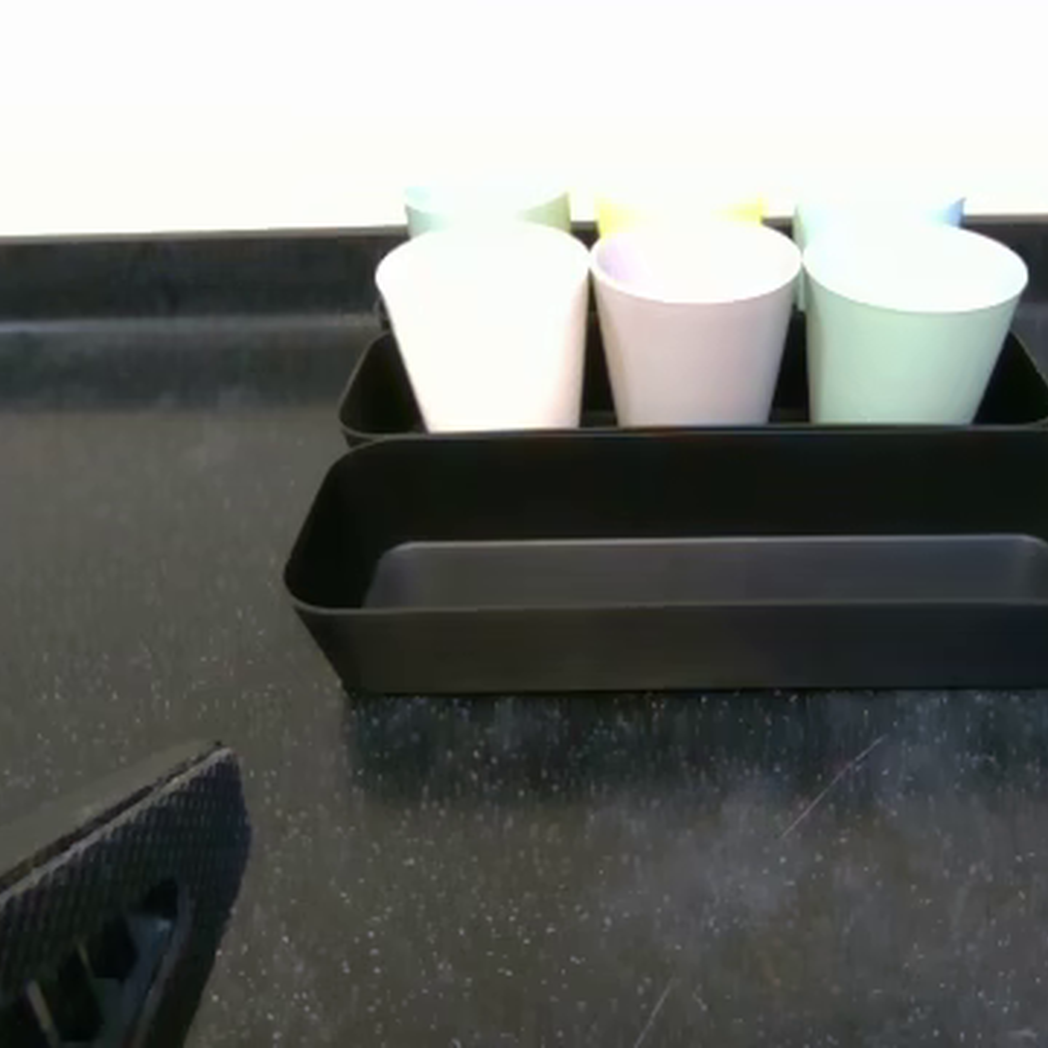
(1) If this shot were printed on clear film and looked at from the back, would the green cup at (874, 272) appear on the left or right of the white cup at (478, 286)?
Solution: left
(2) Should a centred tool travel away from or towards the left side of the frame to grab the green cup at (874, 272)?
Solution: away from
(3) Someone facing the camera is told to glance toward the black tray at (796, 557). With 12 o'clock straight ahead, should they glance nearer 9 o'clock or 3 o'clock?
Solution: 9 o'clock
